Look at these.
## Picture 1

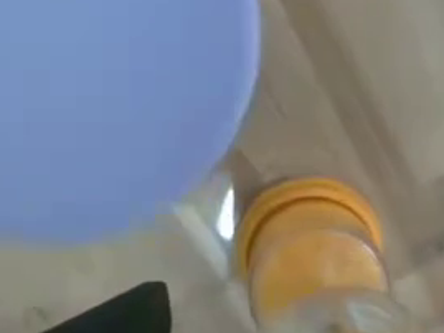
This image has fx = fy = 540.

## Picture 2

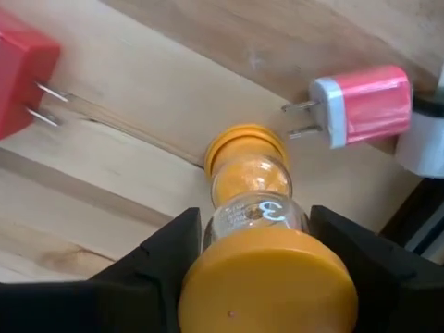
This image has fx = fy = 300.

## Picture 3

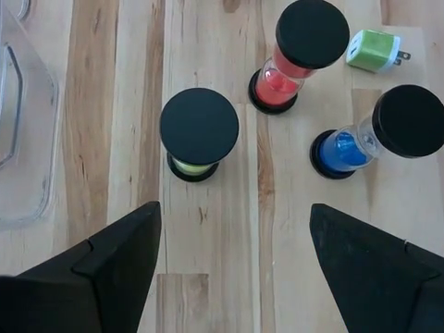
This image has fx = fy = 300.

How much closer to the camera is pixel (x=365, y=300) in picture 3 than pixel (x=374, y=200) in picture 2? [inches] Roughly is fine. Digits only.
4

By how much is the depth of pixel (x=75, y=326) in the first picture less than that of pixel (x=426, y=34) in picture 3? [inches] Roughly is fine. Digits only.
9

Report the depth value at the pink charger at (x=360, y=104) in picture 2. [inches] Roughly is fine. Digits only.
5

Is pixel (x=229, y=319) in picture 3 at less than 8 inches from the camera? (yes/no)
no

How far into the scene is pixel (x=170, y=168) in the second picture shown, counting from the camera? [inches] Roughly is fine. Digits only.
6

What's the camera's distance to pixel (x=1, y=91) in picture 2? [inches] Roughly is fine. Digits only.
5

